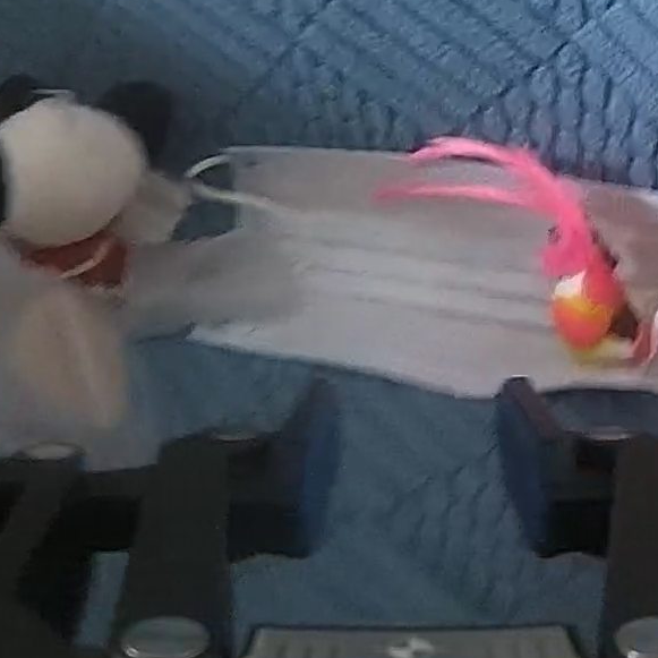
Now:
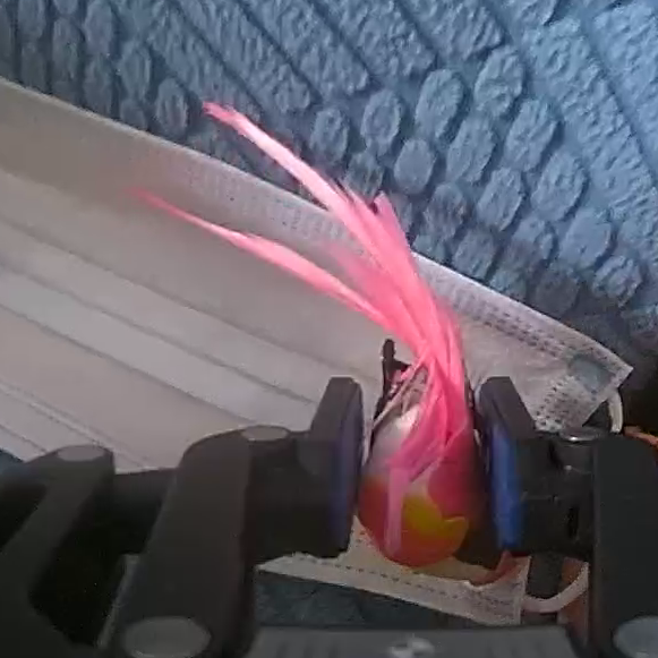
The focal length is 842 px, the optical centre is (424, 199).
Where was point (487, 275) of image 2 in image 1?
[603, 176]
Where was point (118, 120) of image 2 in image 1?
[373, 150]
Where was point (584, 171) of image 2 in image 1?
[628, 99]
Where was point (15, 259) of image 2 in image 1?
[325, 255]
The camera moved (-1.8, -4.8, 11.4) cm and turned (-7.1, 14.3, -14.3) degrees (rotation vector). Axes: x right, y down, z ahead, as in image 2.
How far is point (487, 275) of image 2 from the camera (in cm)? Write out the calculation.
In image 1: (603, 176)
Lens distortion: small
With the camera's turn undone = (603, 176) rotated by (7.1, -14.3, 14.3) degrees = (406, 91)
Disparity in y = 91 − 275 = -184 px
Pixels from centre = 91 − 199 = -108 px
Depth = (focal length × move down − pixels from centre × move ahead) ÷ disparity = (842 × (-4.8) − (-108) × 11.4) ÷ (-184) = (-4041.6 − (-1231.2)) ÷ (-184) = -2810.4 ÷ (-184) = 15.3 cm
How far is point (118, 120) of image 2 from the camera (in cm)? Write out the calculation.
In image 1: (373, 150)
Lens distortion: too large to triangulate
Depth ≈ 16.7 cm
